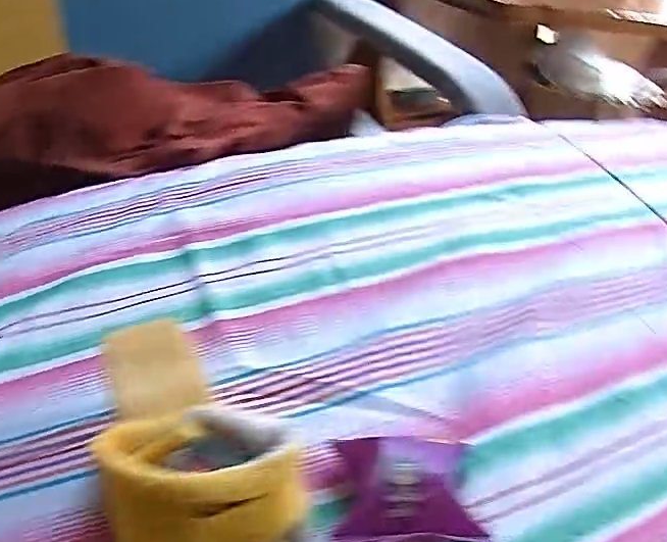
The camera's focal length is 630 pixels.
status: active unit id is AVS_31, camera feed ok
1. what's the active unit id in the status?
AVS_31
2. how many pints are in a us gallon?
8 pints
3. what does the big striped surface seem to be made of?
it looks like woven or printed fabric.
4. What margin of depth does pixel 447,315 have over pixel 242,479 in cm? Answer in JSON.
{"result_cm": 15.4}
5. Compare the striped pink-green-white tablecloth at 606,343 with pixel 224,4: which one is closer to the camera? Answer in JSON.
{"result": "striped pink-green-white tablecloth at 606,343"}
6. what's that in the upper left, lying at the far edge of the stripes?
it's a crumpled piece of dark red cloth.
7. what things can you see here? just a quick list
striped cloth, dark red fabric, grey curved bar, yellow ring-shaped thing, purple piece
